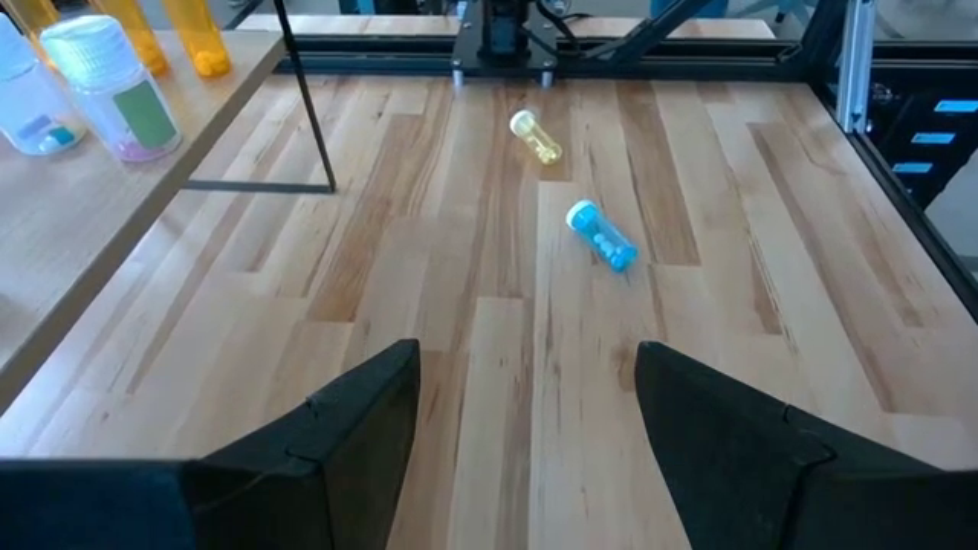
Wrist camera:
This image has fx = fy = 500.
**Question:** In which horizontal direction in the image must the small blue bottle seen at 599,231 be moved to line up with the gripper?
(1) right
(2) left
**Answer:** 2

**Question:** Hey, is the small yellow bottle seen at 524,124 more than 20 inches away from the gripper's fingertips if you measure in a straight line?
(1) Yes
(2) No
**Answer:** 2

